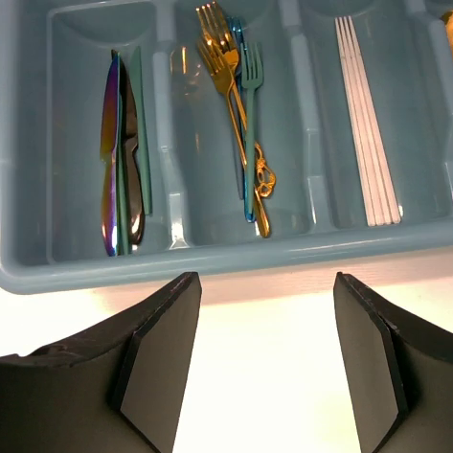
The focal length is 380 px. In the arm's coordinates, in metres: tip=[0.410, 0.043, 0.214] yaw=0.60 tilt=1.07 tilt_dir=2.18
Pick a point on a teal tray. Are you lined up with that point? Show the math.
Teal tray: at (249, 260)
Spot straight below the gripper: (271, 298)
Error right in the picture ≈ -0.014 m
Error up in the picture ≈ 0.023 m
Picture right, in the arm's axes = (cos(yaw), sin(yaw)) = (cos(0.60), sin(0.60)) = (0.825, 0.565)
Picture up, in the arm's axes = (-sin(yaw), cos(yaw)) = (-0.565, 0.825)
Move = error right × picture right + error up × picture up = -0.014 × (0.825, 0.565) + 0.023 × (-0.565, 0.825) = (-0.025, 0.011) m
New position = tip + move = (0.410, 0.043) + (-0.025, 0.011) = (0.385, 0.054) m
Distance to move = √((-0.025)² + 0.011²) = 0.027 m
Lined up (within 0.02 m)? 0.027 ≥ 0.02, so no
